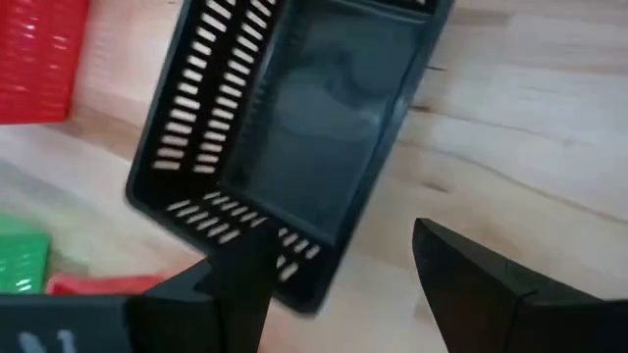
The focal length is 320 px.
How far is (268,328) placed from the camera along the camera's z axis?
19.3 cm

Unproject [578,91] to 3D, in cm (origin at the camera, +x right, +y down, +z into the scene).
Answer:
(11.7, -3.9, 14.1)

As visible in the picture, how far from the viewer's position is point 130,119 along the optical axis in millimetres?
238

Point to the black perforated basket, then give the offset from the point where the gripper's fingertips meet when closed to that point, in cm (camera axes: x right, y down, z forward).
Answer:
[289,147], offset (-2.6, -3.7, 8.1)

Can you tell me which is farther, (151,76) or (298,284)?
(151,76)

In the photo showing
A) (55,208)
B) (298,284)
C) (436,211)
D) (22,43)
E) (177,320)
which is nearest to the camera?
(177,320)

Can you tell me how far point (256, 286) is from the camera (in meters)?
0.078

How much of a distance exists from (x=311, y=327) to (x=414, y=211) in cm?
9.0

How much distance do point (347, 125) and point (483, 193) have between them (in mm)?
77

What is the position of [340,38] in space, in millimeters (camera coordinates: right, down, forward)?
(14, -79, 180)

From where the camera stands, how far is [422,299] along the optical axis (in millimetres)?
162

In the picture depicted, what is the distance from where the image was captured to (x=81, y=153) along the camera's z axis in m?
0.256

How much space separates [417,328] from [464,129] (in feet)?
0.341

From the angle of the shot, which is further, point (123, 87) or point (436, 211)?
point (123, 87)

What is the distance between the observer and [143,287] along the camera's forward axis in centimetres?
19.5

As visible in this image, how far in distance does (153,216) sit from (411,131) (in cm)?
13.7

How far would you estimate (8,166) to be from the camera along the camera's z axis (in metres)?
0.292

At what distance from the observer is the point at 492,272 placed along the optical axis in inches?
2.65
